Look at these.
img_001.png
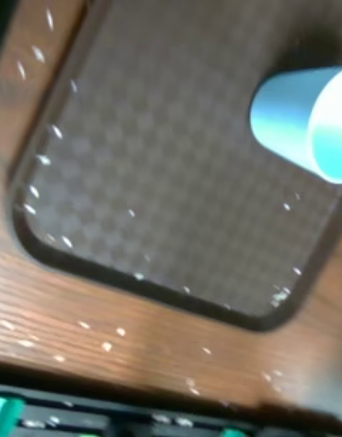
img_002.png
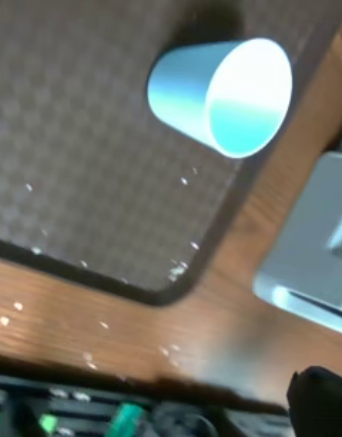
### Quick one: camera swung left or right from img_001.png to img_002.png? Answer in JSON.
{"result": "right"}

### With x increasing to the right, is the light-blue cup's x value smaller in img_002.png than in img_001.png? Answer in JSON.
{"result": "yes"}

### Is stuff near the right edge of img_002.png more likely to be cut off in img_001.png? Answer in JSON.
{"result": "yes"}

